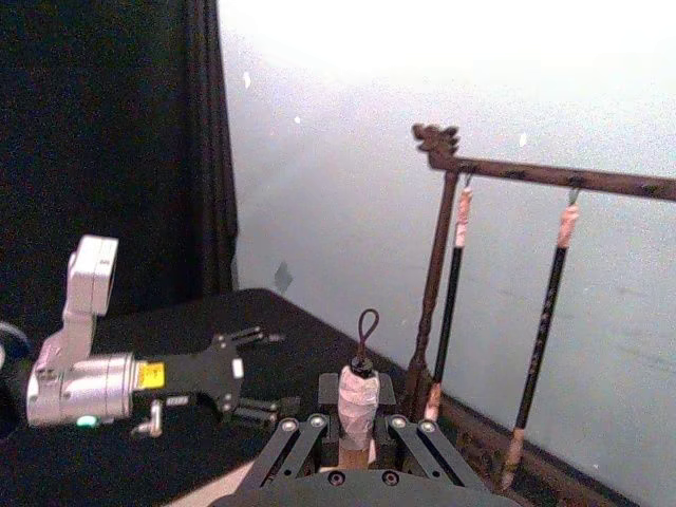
Point (277, 226) — depth (millimeters)? Roughly is fine.
=> Roughly 880 mm.
I want the one farther from the camera, point (246, 190) or point (645, 451).
=> Point (246, 190) is further.
i need the depth for point (173, 68)
Report lengths in millimeters. Roughly is fine.
=> I'd estimate 887 mm.
Tell me the distance from the viewpoint to point (633, 466). Report lengths in millimeters. Roughly is fine.
=> Its depth is about 435 mm.
